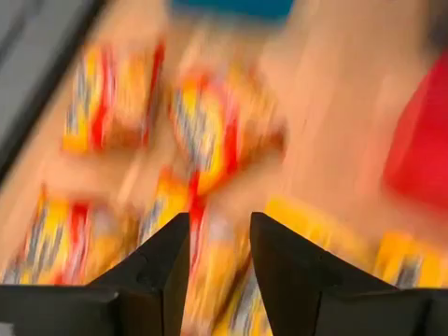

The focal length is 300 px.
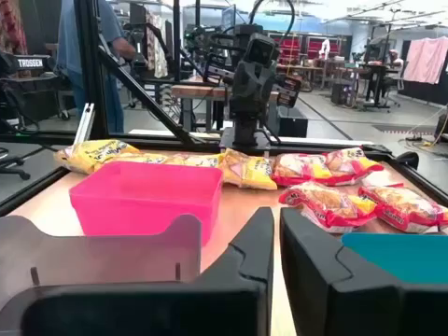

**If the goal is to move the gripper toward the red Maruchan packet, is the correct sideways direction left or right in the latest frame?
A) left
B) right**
B

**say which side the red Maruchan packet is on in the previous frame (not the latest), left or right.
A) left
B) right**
A

